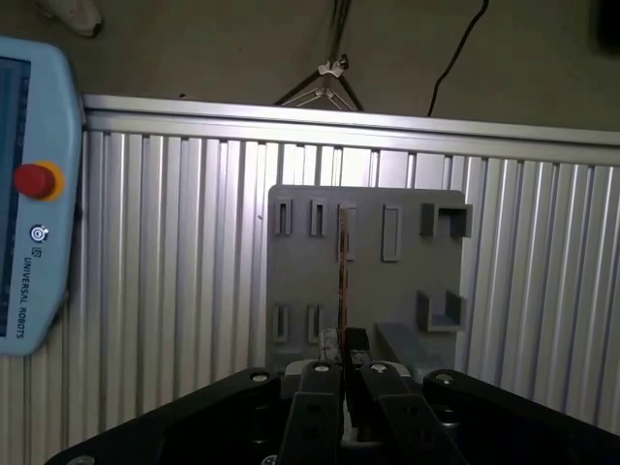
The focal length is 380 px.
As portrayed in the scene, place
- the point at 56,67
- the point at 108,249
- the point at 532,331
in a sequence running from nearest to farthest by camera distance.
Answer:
the point at 56,67
the point at 108,249
the point at 532,331

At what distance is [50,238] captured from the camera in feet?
1.165

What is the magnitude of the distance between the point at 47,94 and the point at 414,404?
40.2 cm

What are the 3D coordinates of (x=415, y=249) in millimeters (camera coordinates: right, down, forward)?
(110, 14, 404)

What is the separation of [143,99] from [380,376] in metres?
0.378

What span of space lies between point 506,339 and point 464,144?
220mm

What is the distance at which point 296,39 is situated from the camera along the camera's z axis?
113.3cm

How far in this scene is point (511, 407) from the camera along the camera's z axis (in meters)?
0.099

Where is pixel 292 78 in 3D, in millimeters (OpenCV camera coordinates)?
(-55, -472, 1143)

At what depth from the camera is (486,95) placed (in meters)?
1.190

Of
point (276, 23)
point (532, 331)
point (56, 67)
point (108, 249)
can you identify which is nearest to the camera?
point (56, 67)

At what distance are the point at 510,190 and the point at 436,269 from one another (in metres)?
0.118

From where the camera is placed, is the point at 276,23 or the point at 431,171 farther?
the point at 276,23

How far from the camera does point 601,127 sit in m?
1.235

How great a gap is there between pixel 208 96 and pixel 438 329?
3.360ft

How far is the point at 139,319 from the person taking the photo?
1.338 feet

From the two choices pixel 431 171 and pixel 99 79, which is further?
pixel 99 79

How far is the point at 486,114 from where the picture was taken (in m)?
1.197

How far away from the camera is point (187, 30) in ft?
3.696

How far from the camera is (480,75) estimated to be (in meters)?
1.184

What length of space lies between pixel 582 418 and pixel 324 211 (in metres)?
0.385

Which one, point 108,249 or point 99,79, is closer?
point 108,249

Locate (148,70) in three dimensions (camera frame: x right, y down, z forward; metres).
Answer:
(-0.484, -0.497, 1.135)
